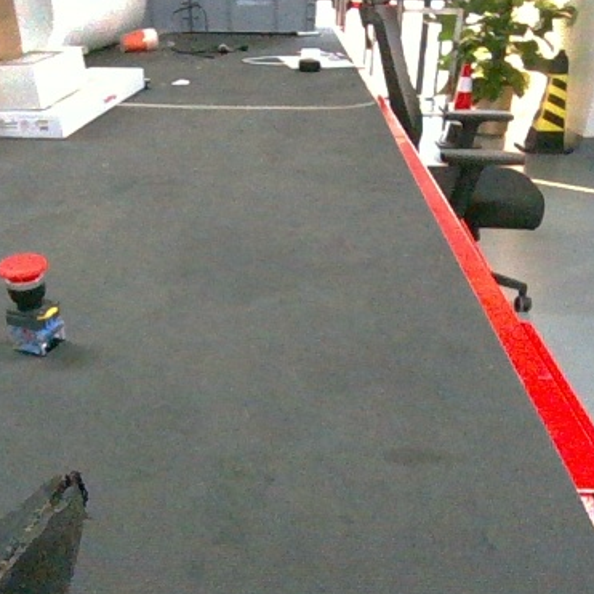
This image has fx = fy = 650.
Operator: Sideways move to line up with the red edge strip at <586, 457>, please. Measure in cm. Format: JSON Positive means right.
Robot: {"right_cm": 19.8}
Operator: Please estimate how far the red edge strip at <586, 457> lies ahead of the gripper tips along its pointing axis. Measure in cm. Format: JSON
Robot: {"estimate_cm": 27.2}
